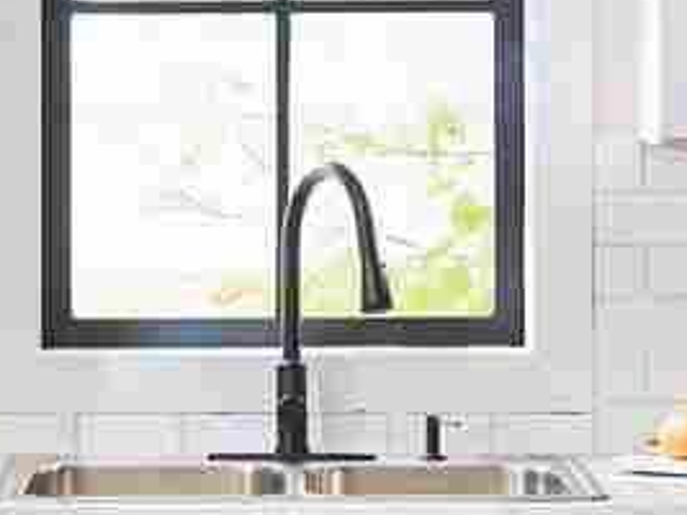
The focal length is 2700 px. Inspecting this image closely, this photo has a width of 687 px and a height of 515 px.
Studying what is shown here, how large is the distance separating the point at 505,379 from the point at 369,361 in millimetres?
218

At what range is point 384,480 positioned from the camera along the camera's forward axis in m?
4.18

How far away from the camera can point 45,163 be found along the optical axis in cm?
432

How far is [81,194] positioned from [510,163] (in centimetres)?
70

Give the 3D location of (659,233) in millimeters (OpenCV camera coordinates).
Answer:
(504, -39, 4310)

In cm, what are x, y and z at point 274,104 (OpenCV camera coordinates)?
(-11, -25, 439)

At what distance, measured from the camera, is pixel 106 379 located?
428cm

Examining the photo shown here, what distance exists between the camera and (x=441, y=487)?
164 inches

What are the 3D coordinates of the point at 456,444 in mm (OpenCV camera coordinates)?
(179, 295, 4291)

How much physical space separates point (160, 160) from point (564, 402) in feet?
2.61

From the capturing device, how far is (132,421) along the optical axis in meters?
4.28

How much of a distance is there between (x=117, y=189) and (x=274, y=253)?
0.29 metres

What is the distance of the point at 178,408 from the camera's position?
4287mm

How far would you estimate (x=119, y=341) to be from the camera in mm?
4356

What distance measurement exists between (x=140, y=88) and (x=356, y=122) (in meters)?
0.42

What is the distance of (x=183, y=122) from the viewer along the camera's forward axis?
14.9ft

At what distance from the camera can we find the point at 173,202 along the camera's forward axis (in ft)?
14.8

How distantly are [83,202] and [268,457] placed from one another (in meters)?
0.55
